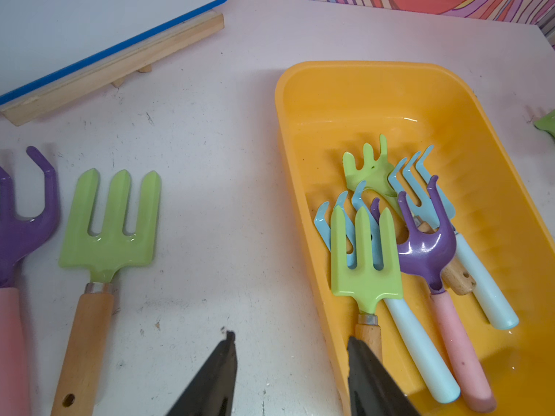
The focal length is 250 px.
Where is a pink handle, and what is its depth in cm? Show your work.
Position in the image: (470, 376)
Edges: (449, 358), (473, 348)
Span in the image = sqrt((473 - 449)^2 + (358 - 348)^2) = 26 px
True span ≈ 2.3 cm
Depth = focal length * true span / span in the image = 250 * 2.3 / 26 = 22.1 cm
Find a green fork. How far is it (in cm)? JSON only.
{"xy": [112, 250], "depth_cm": 21.0}
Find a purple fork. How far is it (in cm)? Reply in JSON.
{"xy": [15, 235], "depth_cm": 19.7}
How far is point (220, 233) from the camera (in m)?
0.241
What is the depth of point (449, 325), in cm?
23.9
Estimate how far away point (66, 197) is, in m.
0.221
